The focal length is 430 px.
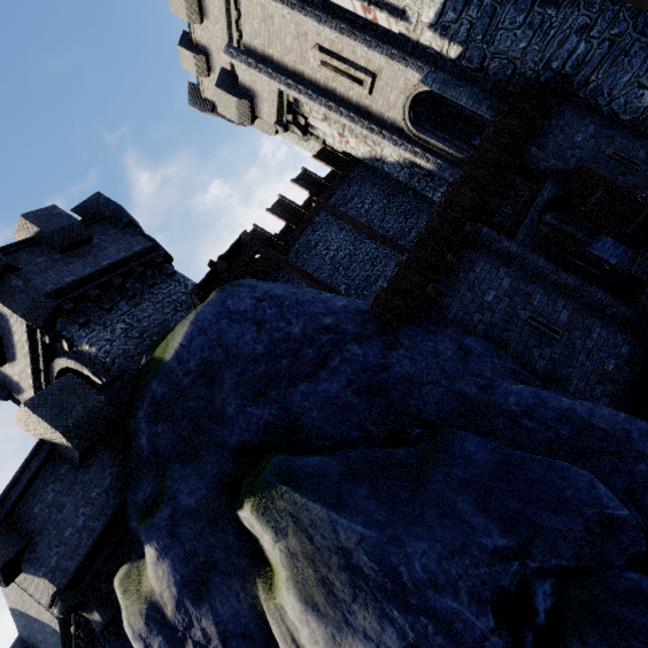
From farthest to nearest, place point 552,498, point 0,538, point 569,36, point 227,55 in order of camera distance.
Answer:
point 227,55
point 569,36
point 0,538
point 552,498

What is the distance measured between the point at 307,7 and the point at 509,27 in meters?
6.52

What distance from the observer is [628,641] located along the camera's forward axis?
4741 millimetres

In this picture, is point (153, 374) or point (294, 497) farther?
point (153, 374)

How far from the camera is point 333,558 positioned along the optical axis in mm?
5768

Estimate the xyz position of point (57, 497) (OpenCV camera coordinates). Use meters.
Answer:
(-6.39, 4.14, 9.52)

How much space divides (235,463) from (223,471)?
0.28m

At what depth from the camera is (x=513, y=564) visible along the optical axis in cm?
532

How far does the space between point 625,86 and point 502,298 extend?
7344mm

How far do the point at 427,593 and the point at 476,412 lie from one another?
3.50 meters

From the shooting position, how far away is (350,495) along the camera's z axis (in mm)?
6284

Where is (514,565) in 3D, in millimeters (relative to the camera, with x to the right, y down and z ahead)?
(2313, 2979, 5306)

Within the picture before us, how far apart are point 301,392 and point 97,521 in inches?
231

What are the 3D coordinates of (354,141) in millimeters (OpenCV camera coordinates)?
(1194, -7587, 18692)

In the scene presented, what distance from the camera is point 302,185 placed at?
69.4ft

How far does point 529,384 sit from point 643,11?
10399 mm

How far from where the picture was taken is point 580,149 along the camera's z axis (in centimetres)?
1276

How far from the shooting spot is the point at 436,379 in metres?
8.45

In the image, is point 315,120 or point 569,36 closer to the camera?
point 569,36

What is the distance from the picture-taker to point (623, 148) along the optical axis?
13.0m

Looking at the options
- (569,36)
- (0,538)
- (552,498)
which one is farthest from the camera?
(569,36)

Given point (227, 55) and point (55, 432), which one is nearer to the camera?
point (55, 432)

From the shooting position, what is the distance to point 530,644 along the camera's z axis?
479cm
